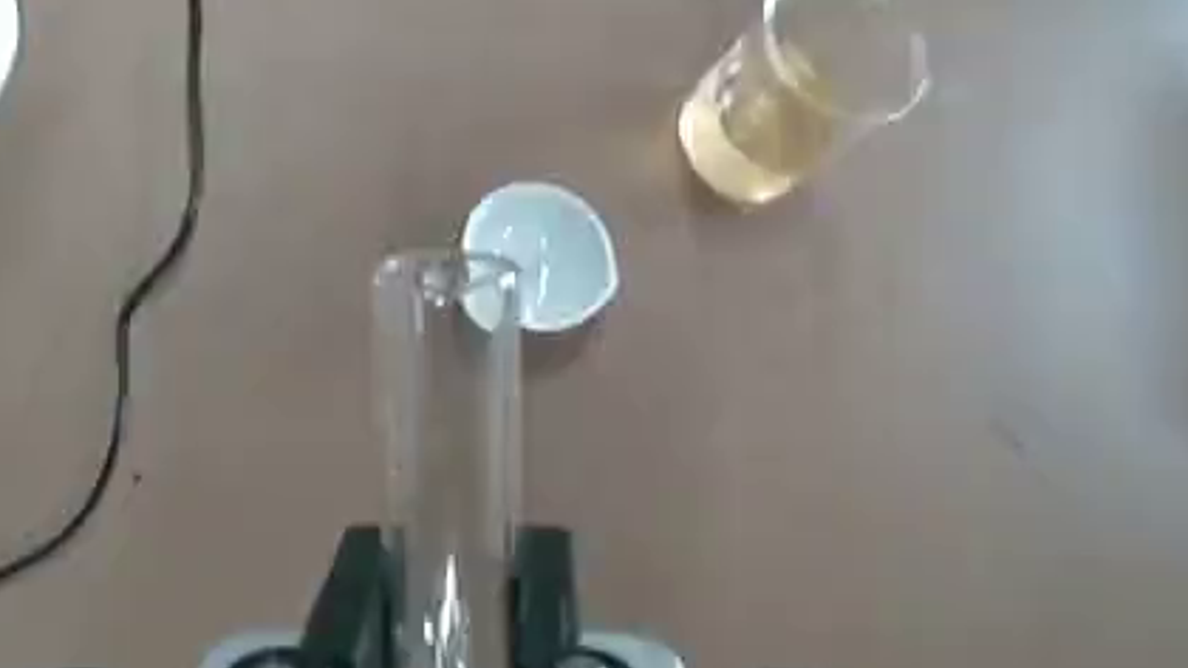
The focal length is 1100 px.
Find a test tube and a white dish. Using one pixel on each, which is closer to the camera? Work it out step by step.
Test tube: pixel (448, 307), depth ≈ 14.4 cm
White dish: pixel (544, 227), depth ≈ 47.6 cm
Compare the depths: 14.4 < 47.6
Answer: test tube
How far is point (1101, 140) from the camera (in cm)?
62.6
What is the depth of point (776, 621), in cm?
46.5
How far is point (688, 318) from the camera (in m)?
0.505
